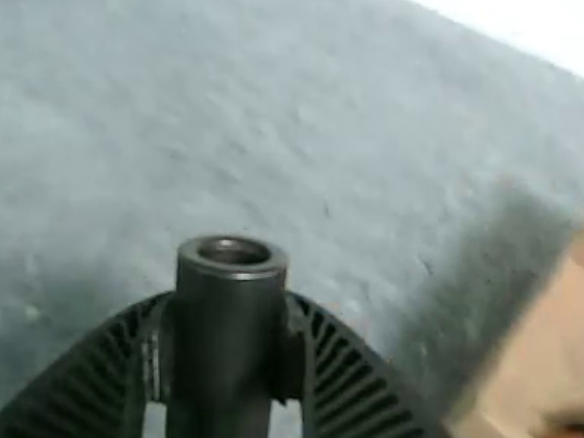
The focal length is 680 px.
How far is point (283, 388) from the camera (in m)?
0.12
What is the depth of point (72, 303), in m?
0.22
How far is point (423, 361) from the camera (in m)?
0.24
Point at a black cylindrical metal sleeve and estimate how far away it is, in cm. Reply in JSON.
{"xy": [224, 314], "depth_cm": 11.0}
